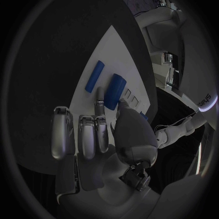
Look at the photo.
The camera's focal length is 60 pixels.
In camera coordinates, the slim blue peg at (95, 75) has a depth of ten centimetres.
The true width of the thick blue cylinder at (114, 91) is three centimetres.
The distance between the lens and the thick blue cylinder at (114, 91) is twelve centimetres.
